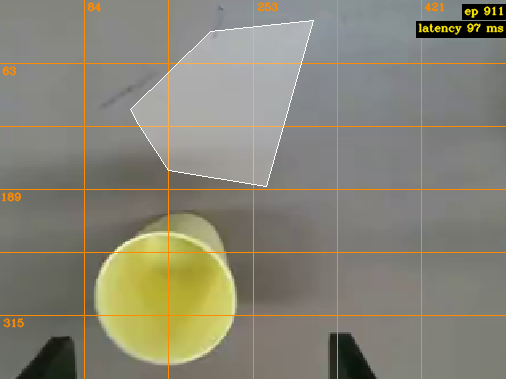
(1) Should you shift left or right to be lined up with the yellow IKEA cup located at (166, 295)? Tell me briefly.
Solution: The yellow IKEA cup located at (166, 295)? left.
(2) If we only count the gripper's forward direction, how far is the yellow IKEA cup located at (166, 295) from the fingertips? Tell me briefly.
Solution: Around 13.2 cm to go.
